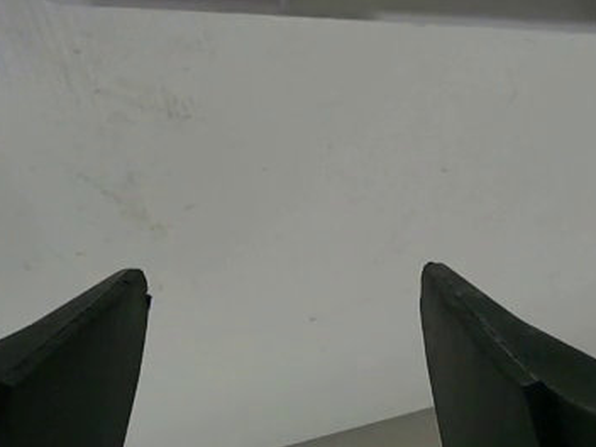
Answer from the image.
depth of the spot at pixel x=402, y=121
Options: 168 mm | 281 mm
281 mm

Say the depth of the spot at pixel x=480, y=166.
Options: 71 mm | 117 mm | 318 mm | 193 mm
318 mm

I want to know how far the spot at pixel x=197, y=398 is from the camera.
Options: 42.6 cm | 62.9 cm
42.6 cm

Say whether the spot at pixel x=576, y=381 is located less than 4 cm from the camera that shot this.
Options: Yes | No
No

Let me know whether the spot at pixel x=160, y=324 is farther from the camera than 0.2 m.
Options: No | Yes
Yes

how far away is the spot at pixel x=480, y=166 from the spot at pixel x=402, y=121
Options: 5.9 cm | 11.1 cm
5.9 cm

